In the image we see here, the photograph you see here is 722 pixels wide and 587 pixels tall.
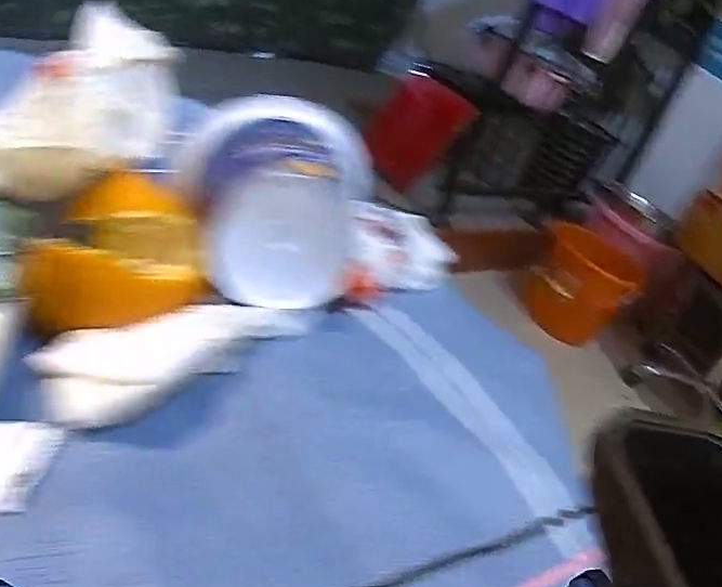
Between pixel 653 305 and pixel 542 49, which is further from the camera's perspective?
pixel 653 305

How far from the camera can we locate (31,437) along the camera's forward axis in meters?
0.185

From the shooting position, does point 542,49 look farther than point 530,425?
Yes

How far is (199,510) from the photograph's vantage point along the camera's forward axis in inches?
7.58

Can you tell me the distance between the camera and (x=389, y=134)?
1883 millimetres

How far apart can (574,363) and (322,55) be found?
5.714 feet

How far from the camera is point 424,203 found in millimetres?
1806

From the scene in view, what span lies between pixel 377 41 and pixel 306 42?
377mm

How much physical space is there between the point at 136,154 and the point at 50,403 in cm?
13.8

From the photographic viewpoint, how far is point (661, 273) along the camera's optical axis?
6.730 feet

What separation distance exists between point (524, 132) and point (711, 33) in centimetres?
98.9

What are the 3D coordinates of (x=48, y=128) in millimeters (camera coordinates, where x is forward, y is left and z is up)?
(267, 135, 77)

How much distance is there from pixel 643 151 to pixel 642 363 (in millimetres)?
853

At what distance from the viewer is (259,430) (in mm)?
233

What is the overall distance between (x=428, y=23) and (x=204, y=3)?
108.4cm

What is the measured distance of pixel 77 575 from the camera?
0.510 ft

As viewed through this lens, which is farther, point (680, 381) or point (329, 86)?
point (329, 86)

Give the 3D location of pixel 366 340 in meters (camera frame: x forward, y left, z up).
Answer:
(0.304, -0.003, -0.021)

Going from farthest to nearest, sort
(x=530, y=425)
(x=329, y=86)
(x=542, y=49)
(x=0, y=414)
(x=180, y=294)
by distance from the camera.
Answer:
(x=329, y=86) → (x=542, y=49) → (x=530, y=425) → (x=180, y=294) → (x=0, y=414)

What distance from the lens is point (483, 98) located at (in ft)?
5.264

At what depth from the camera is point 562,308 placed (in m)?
1.806

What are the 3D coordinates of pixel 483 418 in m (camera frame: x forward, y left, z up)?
(0.283, -0.054, -0.053)

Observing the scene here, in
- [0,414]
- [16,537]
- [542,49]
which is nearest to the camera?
[16,537]
